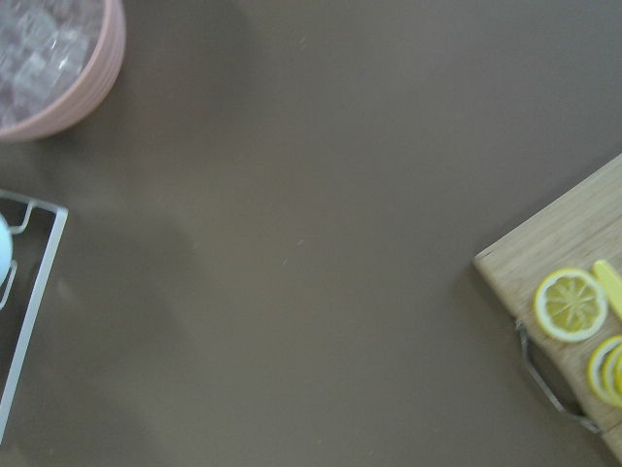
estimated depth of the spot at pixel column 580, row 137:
0.389 meters
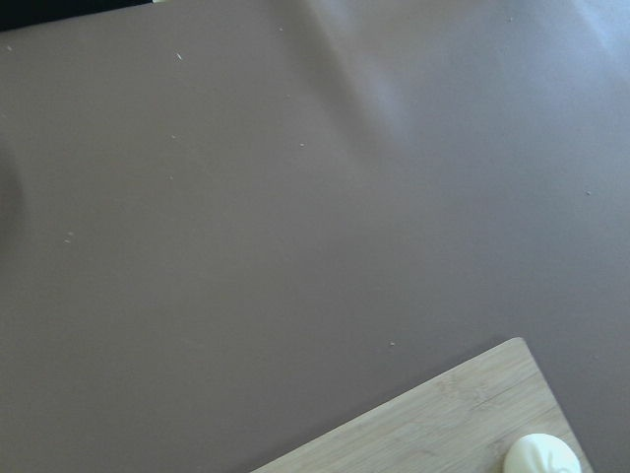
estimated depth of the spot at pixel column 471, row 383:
0.399 meters
